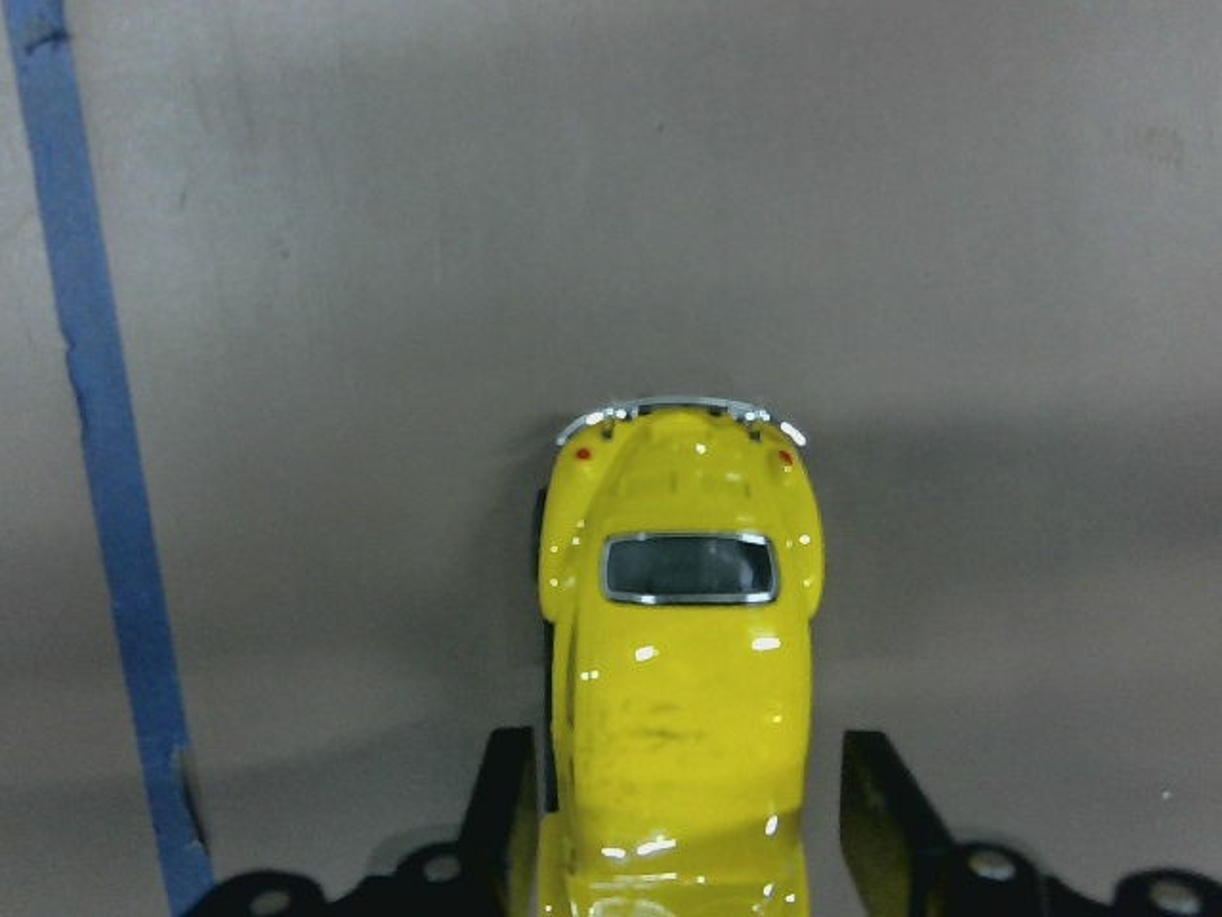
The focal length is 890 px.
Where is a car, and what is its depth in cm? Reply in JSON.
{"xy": [680, 533], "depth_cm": 13.3}
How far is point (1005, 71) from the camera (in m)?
0.152
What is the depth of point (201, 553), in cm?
16.3
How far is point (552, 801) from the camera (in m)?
0.129
